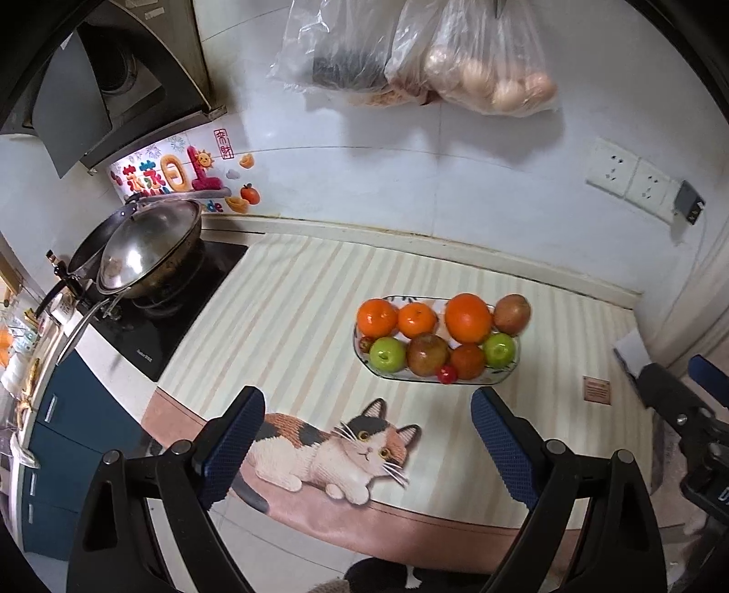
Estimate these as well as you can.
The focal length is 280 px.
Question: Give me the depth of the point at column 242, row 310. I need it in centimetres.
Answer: Its depth is about 53.6 centimetres.

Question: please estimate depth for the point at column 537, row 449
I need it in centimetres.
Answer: Maybe 6.9 centimetres.

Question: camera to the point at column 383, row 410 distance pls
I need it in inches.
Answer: 15.8 inches or so.

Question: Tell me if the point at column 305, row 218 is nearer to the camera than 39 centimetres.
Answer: no

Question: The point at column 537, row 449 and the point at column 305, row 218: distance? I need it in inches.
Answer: roughly 25.7 inches

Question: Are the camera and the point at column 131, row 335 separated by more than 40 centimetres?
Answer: yes

